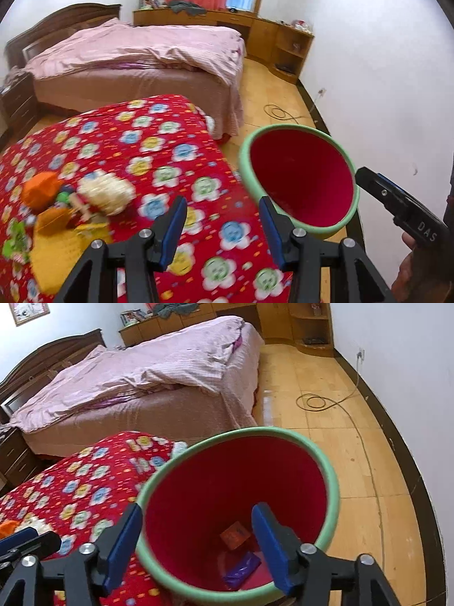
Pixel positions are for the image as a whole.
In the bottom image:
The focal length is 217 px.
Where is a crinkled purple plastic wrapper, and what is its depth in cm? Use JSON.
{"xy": [241, 569], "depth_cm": 35.9}
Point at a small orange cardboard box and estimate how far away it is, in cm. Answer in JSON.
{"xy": [234, 535], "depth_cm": 41.2}
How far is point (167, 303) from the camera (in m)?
2.816
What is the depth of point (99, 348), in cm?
261.0
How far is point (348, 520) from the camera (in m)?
0.663
